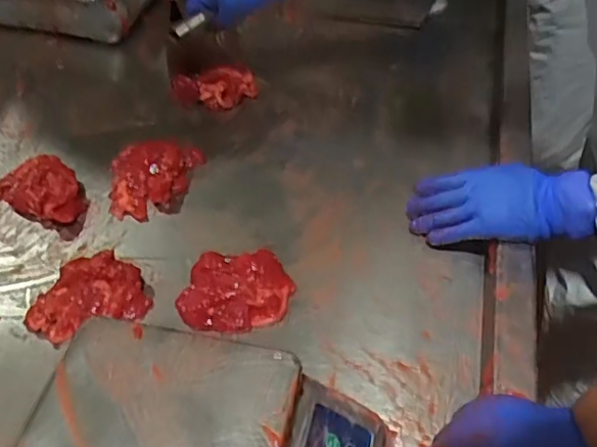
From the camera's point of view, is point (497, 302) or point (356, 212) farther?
point (356, 212)

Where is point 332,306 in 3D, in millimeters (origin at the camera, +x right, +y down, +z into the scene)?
(36, 88, 626)

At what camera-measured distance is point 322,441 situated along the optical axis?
455mm

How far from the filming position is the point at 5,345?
63.0 centimetres

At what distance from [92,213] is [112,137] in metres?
0.148

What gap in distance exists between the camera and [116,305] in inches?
24.92

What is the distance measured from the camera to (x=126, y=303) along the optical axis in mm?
636

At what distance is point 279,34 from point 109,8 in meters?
0.295

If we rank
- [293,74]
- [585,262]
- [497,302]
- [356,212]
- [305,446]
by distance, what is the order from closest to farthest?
1. [305,446]
2. [497,302]
3. [356,212]
4. [585,262]
5. [293,74]

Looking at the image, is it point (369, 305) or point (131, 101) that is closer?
point (369, 305)

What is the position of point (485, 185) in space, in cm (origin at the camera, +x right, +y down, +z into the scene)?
(19.5, -3.9, 61.9)

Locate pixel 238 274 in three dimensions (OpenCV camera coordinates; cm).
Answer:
(-6.4, 5.5, 63.3)

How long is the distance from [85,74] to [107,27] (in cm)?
9.0

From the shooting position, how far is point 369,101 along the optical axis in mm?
834

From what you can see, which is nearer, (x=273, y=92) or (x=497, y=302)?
(x=497, y=302)

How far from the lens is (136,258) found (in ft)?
2.314

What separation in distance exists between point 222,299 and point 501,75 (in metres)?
0.460

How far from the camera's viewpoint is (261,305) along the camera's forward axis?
2.025ft

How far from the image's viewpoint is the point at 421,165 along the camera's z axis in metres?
0.785

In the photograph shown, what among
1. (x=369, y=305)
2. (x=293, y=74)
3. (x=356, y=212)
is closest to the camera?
(x=369, y=305)

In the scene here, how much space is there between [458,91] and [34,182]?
1.892ft

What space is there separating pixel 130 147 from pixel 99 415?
1.502ft

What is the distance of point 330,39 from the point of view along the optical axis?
0.988m
